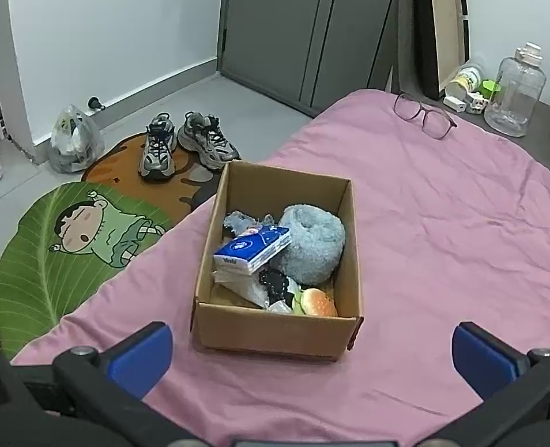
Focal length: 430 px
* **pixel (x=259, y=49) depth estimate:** 167.3 cm
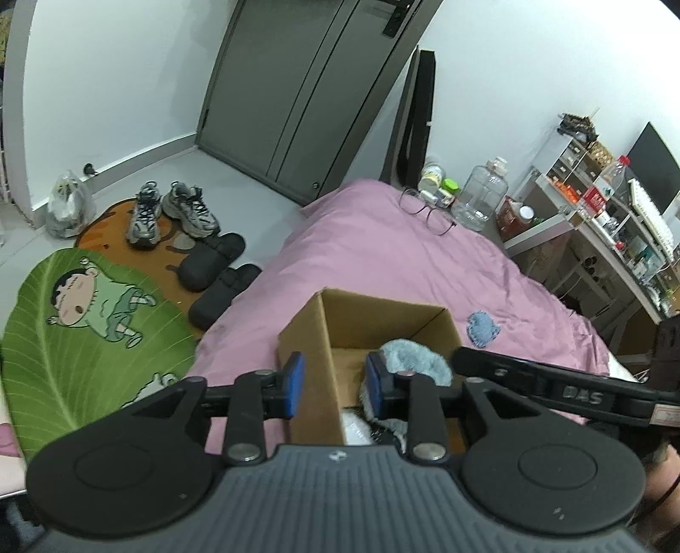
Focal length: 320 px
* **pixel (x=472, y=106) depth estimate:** 94.7 cm
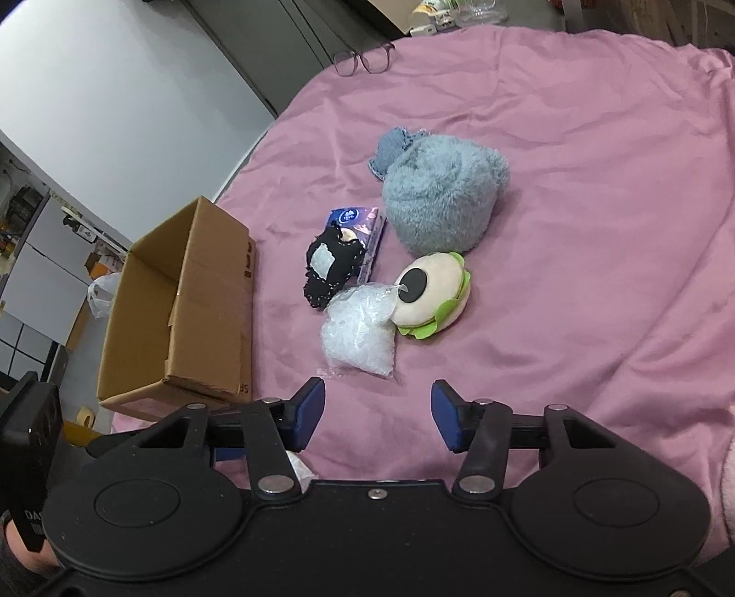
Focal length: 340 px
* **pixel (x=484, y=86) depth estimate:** 34.2 cm
